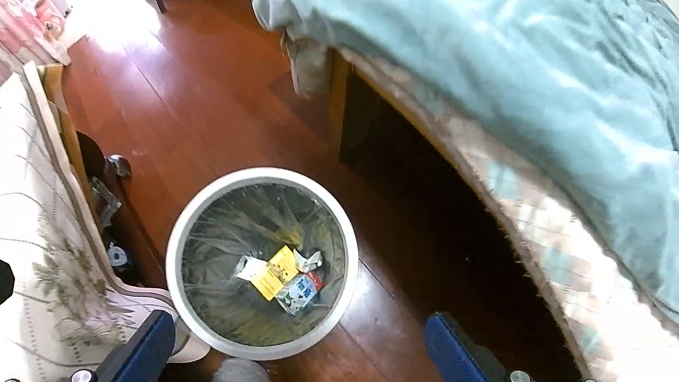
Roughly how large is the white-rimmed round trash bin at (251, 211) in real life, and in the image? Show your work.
Real size: about 24.6 cm
Edges: (261, 167), (261, 359)
Size in pixels = 359 - 167 = 192 px
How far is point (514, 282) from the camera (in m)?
0.58
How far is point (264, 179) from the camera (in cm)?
40.2
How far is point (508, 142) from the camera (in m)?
0.17
